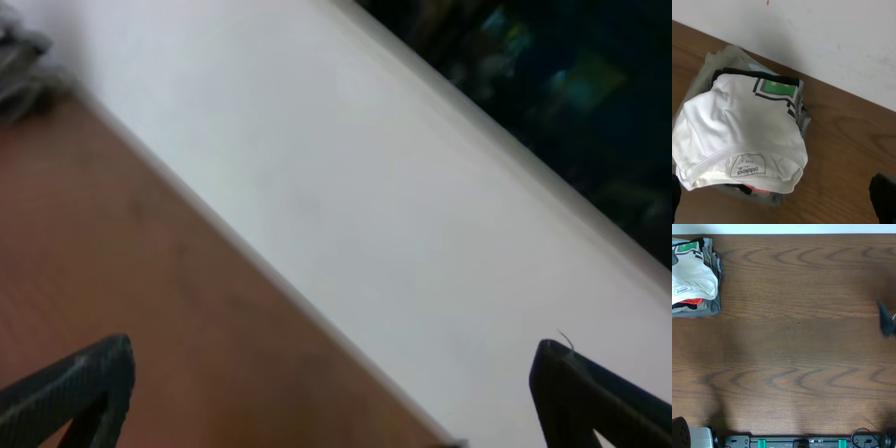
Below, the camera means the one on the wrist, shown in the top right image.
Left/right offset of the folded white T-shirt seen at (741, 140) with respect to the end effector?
Left by 5.8 cm

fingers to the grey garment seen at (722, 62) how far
41.1 cm

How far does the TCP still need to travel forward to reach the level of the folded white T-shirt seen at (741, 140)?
21.0 cm

